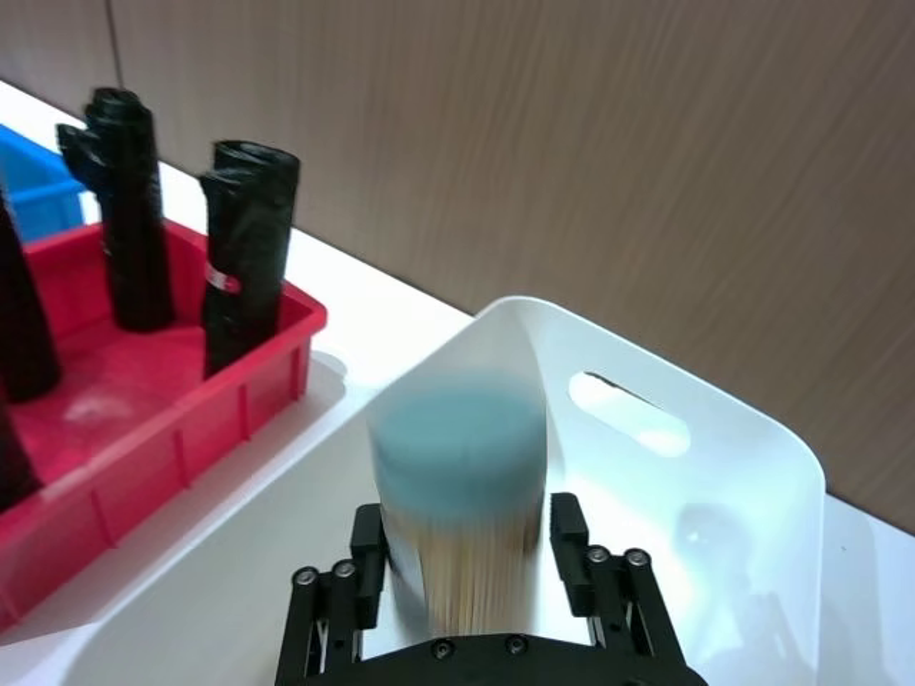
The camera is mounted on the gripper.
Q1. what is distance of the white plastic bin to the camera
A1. 331 mm.

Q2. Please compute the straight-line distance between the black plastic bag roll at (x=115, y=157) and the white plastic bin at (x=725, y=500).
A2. 413 mm.

